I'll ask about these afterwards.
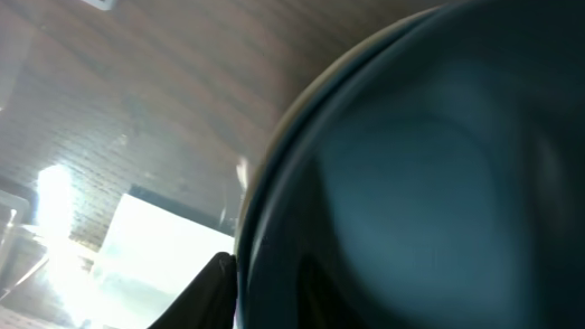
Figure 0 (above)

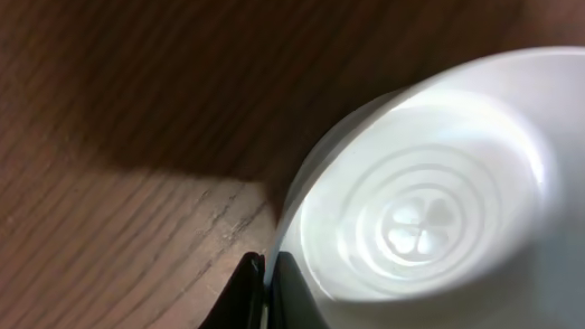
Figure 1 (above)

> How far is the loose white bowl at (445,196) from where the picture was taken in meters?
0.124 m
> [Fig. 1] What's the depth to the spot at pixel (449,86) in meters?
0.111 m
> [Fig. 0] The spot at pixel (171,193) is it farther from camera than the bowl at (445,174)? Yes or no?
yes
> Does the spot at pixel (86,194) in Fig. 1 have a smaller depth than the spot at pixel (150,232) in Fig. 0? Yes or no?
yes
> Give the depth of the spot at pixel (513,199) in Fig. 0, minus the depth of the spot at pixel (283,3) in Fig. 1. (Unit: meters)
0.026 m
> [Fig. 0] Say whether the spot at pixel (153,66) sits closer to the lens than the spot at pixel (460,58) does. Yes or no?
no
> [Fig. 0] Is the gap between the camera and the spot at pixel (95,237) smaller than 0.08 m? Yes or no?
no
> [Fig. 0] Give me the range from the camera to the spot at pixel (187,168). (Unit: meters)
0.181 m
